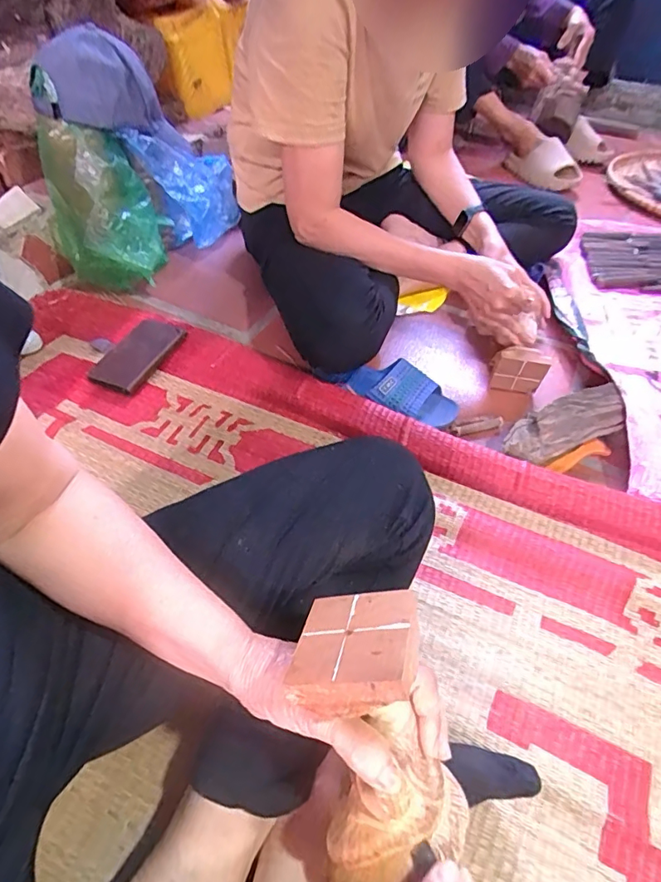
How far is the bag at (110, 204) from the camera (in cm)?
81.7
